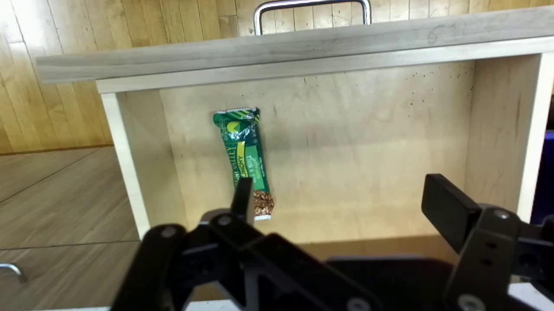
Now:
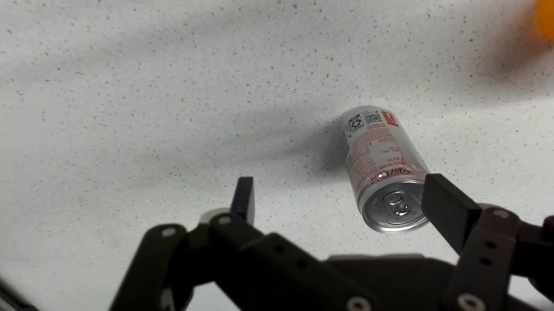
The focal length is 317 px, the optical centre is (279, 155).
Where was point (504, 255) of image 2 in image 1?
on the gripper
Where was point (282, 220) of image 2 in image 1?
out of view
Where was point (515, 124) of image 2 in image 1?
out of view
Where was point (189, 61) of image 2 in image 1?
out of view
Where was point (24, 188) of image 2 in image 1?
out of view
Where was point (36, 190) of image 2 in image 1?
out of view
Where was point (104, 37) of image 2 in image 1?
out of view
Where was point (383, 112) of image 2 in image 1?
out of view
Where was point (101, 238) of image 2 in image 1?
out of view
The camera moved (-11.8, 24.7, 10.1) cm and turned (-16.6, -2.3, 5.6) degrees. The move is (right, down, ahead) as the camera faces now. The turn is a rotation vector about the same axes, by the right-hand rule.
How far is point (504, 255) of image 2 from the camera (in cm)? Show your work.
Same point in image 1: it moves with the camera, so can't triangulate
Depth ~ 8.9 cm
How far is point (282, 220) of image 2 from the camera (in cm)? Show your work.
Same point in image 1: out of view, so can't triangulate
Depth ~ 37.1 cm
